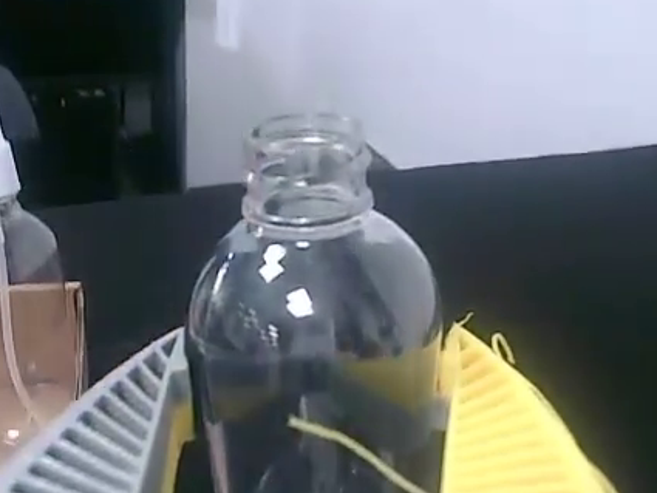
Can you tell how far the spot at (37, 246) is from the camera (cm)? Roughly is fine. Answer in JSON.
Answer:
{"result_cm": 24}
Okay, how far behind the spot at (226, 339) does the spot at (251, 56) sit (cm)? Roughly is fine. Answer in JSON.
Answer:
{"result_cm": 152}
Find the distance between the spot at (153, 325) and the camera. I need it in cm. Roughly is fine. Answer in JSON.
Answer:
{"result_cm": 38}
